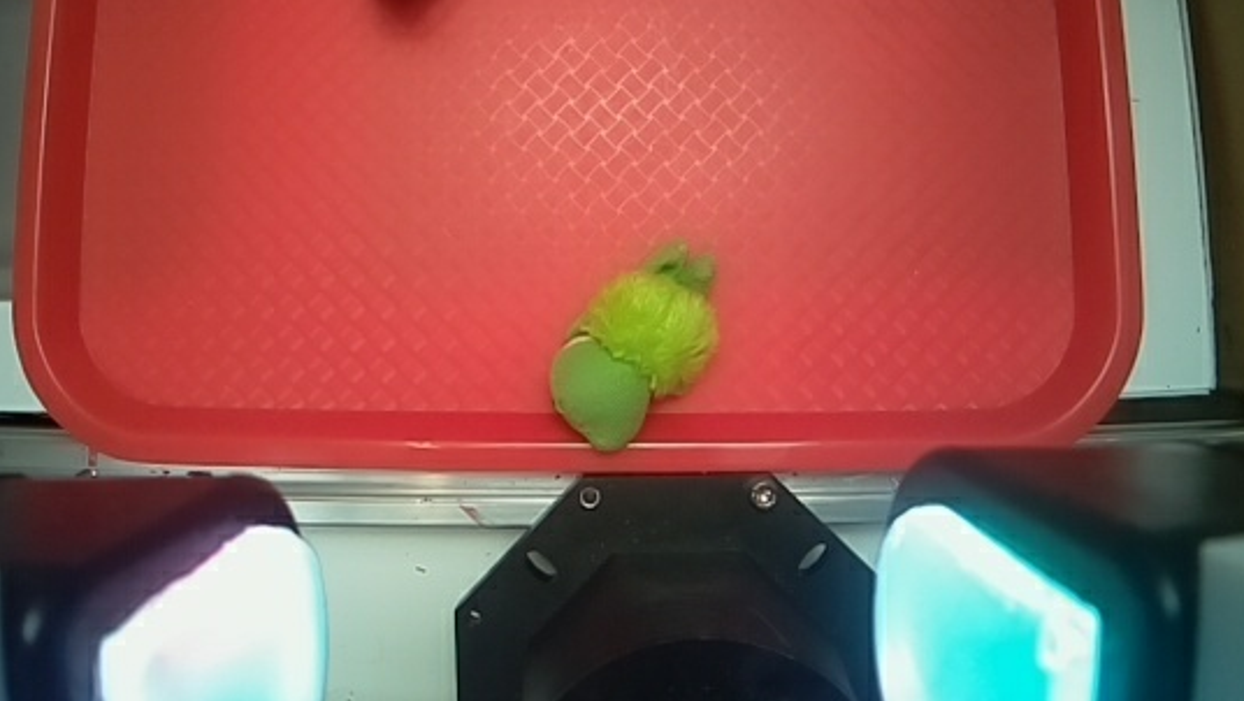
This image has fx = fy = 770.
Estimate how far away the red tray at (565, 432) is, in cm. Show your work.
Physical size ≈ 42.2 cm
Opposite edges: (29, 76), (1124, 76)
Apparent size = 1124 − 29 = 1095 px
Distance from the camera = focal length × physical size ÷ apparent size = 770 × 42.2 ÷ 1095 = 29.7 cm
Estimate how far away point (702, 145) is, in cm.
29.2
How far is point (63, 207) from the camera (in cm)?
28.8
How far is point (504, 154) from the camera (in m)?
0.293
